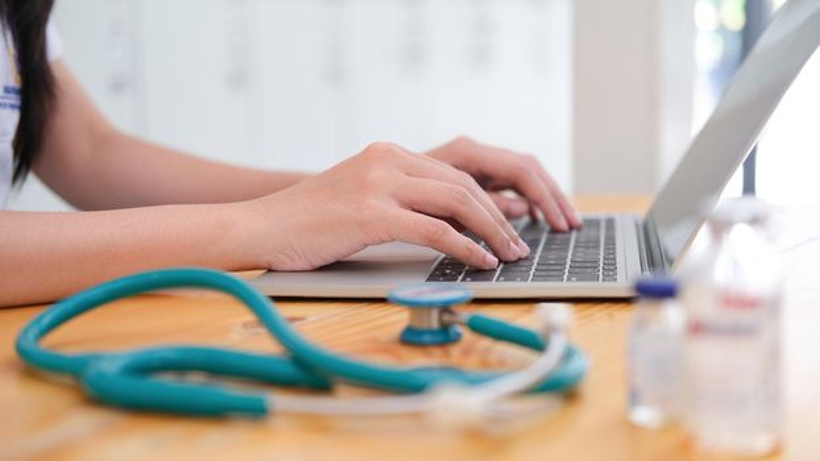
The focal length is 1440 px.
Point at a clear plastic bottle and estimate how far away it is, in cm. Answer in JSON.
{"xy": [734, 333], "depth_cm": 61.9}
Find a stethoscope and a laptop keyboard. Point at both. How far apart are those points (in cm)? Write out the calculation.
Stethoscope: at (302, 356), depth ≈ 68.6 cm
Laptop keyboard: at (546, 257), depth ≈ 101.2 cm
Offset in the image plane ≈ 15.3 cm
Depth offset = 101.2 − 68.6 = 32.6 cm
Distance = √(offset in the image plane² + depth offset²) = √(15.3² + 32.6²) = 36.0 cm
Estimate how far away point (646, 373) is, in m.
0.653
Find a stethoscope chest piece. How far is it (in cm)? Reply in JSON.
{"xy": [430, 312], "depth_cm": 78.1}
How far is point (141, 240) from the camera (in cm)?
94.1
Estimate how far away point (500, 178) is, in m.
1.246
